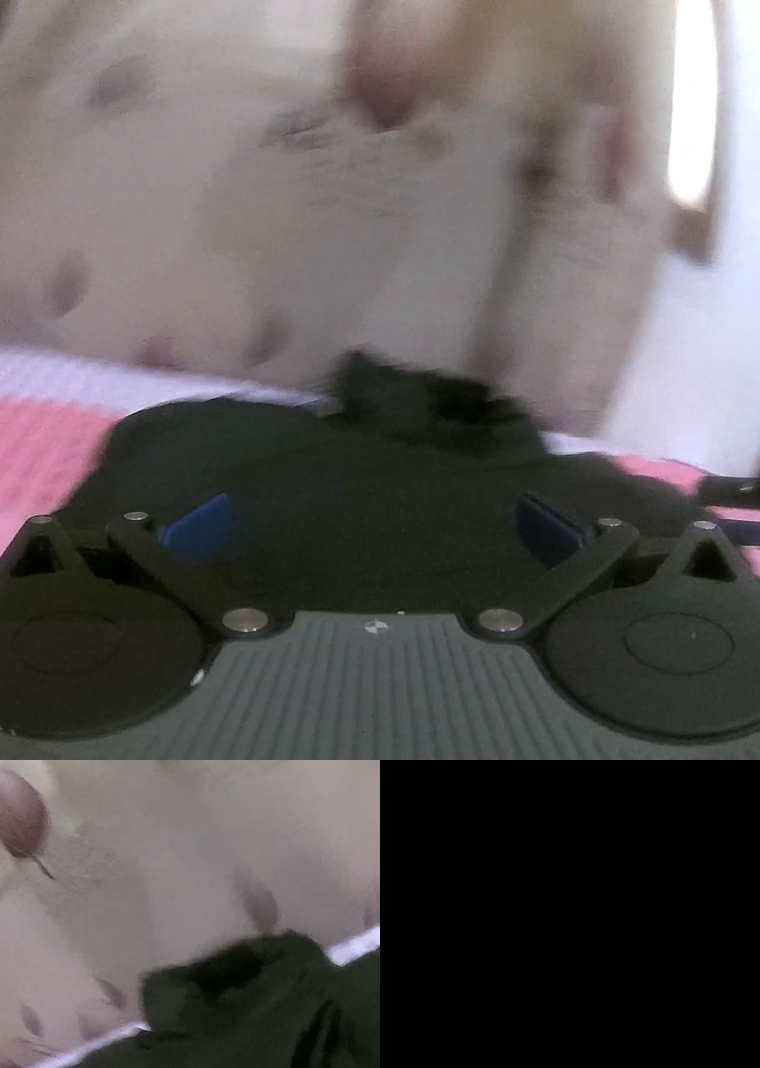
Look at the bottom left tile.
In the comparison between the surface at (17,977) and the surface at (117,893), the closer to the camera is the surface at (117,893).
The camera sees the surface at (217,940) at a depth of forty-seven centimetres.
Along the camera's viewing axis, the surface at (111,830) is forty-five centimetres out.
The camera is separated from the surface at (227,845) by forty-one centimetres.
